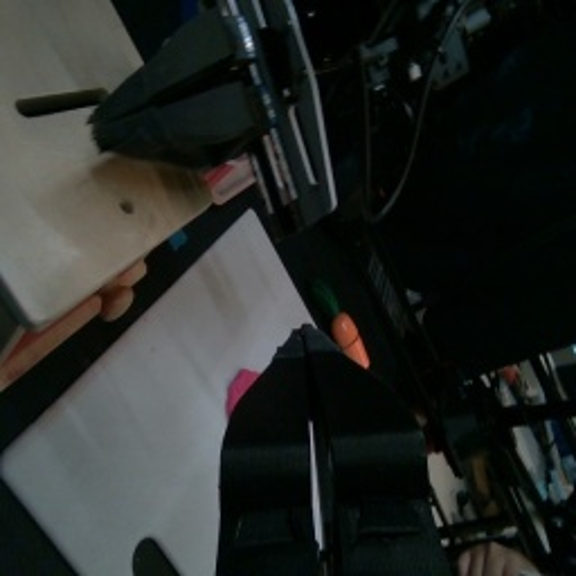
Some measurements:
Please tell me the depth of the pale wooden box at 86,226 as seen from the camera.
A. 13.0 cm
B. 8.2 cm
A
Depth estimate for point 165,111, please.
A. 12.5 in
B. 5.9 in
B
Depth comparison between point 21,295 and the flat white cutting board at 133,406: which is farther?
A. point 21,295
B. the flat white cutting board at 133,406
B
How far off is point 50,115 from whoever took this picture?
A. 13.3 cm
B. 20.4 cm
A
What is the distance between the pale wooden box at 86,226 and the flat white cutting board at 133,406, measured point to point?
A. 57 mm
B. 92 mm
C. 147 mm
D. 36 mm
C
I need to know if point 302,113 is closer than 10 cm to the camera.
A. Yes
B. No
B
